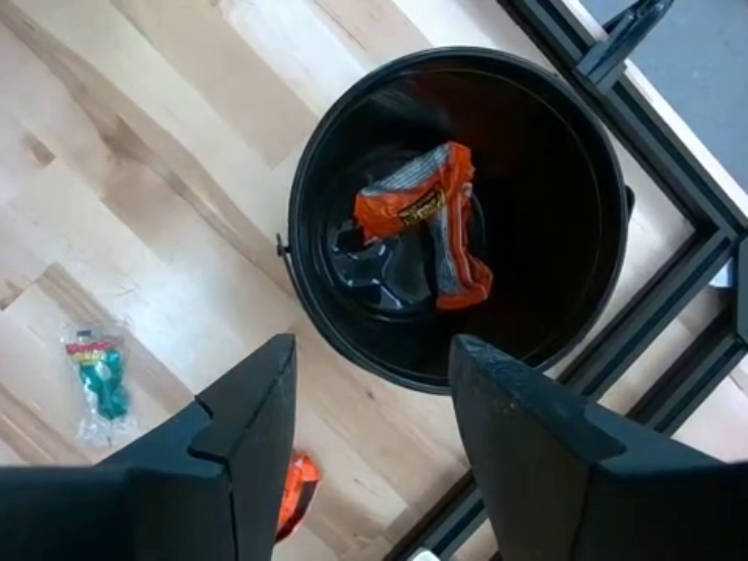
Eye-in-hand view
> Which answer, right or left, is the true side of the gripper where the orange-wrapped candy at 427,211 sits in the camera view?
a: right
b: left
a: right
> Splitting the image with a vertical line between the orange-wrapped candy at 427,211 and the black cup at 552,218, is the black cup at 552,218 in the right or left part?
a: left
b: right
b: right
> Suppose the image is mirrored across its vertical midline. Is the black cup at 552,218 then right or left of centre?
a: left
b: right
a: left
